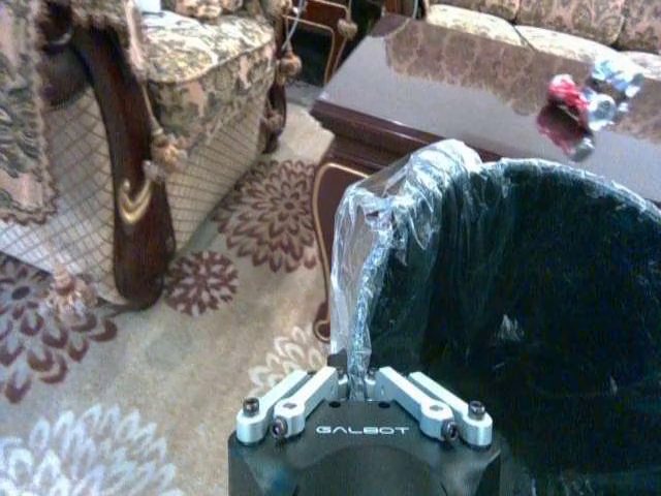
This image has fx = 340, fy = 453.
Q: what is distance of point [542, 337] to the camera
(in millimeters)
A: Approximately 245 mm.
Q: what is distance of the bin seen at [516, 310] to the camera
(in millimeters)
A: Approximately 247 mm.
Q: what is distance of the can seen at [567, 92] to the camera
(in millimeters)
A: Approximately 724 mm.
